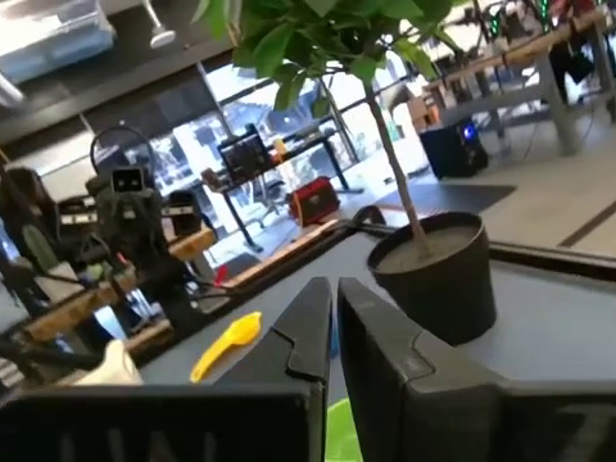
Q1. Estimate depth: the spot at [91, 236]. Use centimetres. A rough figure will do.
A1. Roughly 56 cm.

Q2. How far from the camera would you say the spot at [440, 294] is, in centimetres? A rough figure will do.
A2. Roughly 37 cm.

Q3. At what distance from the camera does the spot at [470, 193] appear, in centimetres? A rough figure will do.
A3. Approximately 327 cm.

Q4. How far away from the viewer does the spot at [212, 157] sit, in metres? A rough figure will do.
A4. The spot at [212, 157] sits about 4.69 m away.

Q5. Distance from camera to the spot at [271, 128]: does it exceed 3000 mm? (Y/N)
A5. Y

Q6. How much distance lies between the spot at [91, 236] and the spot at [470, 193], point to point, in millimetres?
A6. Close to 3133 mm.

